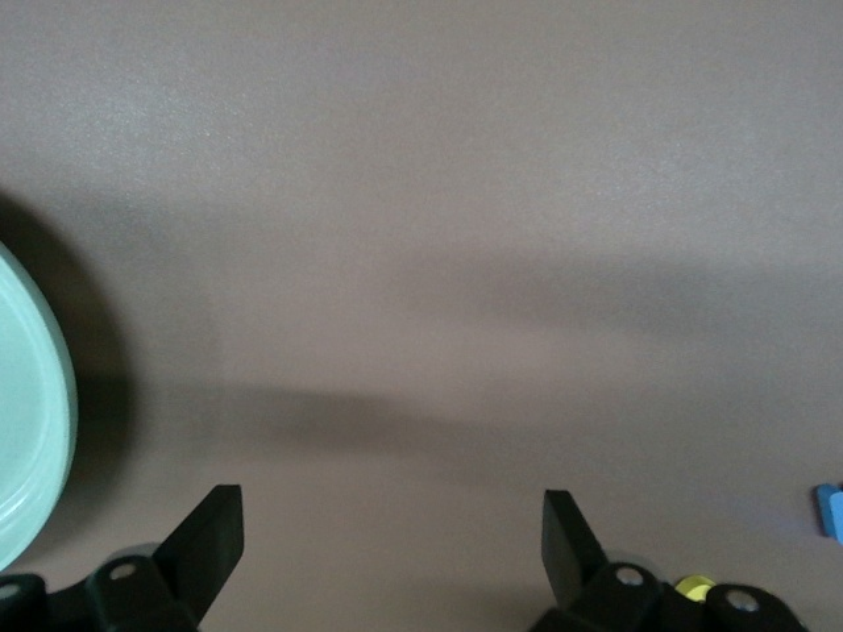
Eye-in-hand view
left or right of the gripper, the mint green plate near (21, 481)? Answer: left
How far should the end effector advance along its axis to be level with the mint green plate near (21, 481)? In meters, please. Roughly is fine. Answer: 0.06 meters
